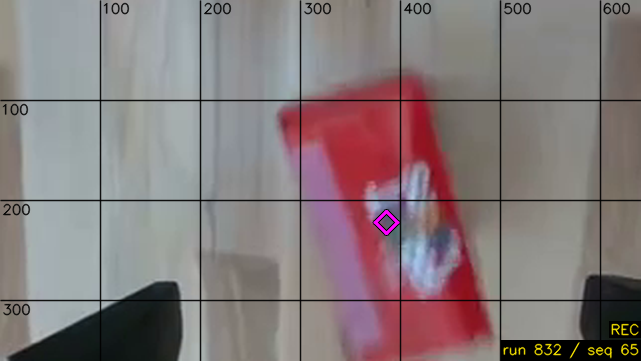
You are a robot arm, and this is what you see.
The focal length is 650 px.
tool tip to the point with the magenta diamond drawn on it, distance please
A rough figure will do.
7 cm
